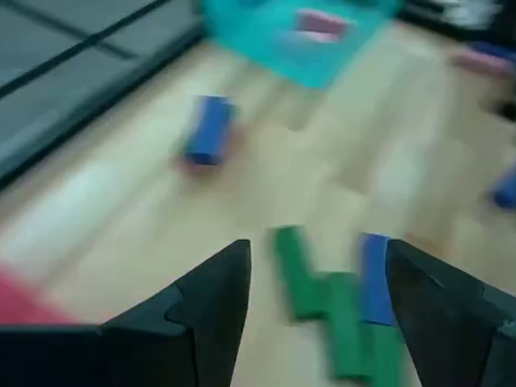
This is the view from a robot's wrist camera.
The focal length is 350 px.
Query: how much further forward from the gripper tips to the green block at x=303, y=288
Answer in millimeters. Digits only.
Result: 123
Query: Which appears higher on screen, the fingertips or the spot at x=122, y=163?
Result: the spot at x=122, y=163
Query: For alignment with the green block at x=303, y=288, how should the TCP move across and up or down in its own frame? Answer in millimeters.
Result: left 1, then down 97
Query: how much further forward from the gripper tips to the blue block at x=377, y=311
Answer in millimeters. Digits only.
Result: 114
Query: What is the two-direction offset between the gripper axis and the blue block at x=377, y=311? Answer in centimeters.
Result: right 5.3, then down 11.0
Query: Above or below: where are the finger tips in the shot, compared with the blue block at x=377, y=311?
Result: above
